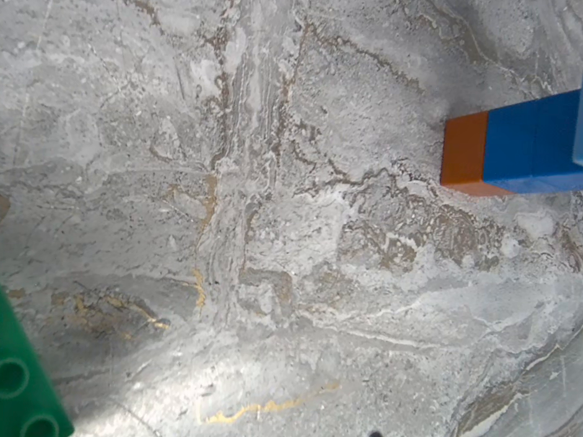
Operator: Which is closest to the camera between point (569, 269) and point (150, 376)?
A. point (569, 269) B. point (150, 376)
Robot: B.
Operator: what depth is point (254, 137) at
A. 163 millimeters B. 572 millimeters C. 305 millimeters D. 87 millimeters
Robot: A.
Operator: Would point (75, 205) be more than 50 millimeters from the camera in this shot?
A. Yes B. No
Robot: A.
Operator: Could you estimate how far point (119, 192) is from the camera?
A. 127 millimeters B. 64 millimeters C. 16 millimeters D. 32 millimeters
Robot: A.
